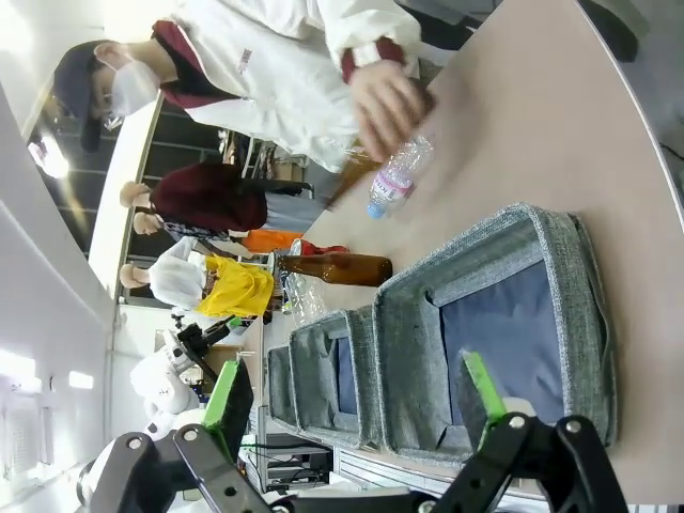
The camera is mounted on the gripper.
Input: Out of point (56, 18) and the basket at (586, 274), which is closer in?
Output: The basket at (586, 274).
Input: How far is point (236, 25) from me, looking through this camera?
Output: 0.608m.
Input: In this picture, how far from the camera is point (152, 72)?
Output: 0.648m.
Input: Tell me how far into the scene point (21, 264) sits, measured from the camera.
Output: 2.289m.
